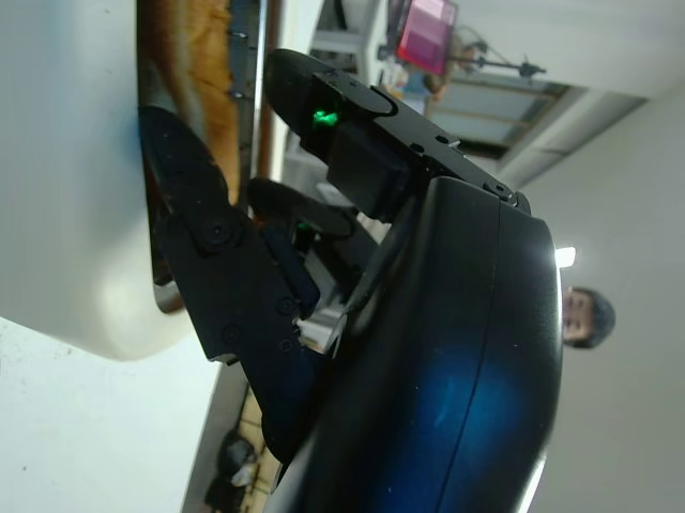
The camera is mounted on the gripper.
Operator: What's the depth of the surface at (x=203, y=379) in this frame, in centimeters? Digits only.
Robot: 53.2
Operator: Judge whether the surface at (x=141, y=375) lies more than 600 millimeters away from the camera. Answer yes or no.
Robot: No
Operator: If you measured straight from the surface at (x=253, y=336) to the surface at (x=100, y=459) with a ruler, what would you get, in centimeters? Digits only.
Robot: 40.1
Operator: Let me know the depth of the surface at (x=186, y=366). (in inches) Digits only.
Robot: 18.3
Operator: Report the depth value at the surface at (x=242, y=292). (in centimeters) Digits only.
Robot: 7.6
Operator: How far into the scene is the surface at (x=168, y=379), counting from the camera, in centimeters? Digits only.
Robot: 42.9
